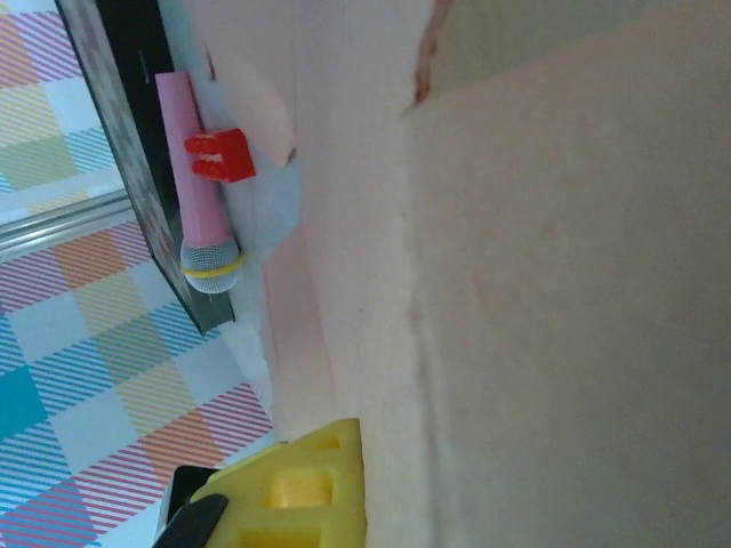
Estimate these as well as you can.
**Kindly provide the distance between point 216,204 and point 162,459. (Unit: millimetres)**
446 mm

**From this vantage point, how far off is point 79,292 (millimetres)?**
703 mm

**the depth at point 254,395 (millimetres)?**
703 mm

